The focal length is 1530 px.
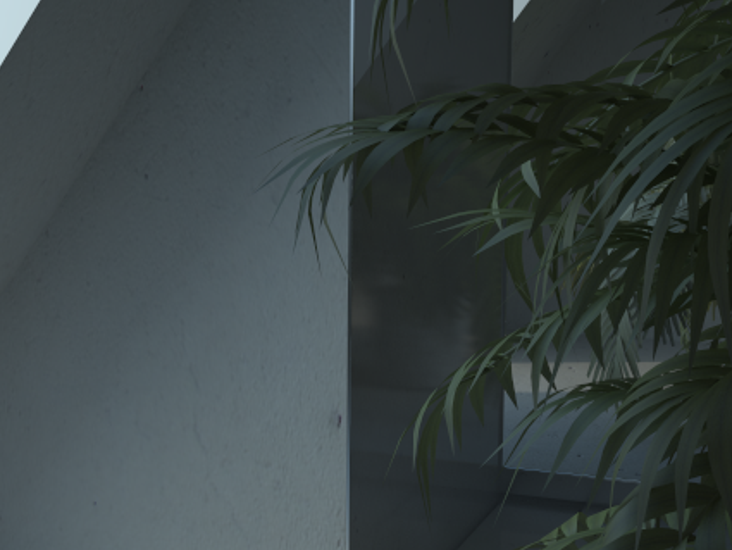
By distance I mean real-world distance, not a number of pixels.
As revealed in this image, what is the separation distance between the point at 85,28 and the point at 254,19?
311 mm

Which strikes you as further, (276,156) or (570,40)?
(276,156)

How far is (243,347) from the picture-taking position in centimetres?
239

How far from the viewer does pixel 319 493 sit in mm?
2377

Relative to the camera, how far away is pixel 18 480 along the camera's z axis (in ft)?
8.38

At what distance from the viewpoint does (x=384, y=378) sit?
91.3 inches

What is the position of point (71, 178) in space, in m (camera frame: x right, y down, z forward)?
(-0.47, -0.16, 2.43)

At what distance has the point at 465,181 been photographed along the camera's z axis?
2.24 meters

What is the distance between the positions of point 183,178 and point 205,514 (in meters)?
0.54

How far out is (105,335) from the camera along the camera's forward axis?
2.46m

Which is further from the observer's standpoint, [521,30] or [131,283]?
[131,283]

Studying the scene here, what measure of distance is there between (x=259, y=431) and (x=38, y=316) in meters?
0.43

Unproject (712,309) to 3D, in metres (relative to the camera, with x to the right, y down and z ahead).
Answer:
(0.47, 0.05, 2.15)

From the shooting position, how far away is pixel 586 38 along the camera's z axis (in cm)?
216

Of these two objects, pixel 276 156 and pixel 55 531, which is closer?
pixel 276 156

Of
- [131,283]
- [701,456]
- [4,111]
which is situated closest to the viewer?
[701,456]

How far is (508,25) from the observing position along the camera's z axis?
7.19 ft

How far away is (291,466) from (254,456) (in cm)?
6

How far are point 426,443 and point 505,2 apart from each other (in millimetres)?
1167

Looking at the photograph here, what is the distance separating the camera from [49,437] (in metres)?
2.52

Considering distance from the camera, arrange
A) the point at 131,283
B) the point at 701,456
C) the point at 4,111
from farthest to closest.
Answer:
the point at 131,283 → the point at 4,111 → the point at 701,456

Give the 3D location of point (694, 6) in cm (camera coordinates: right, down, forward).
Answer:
(23, -19, 111)

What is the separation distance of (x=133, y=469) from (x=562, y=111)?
5.69 feet
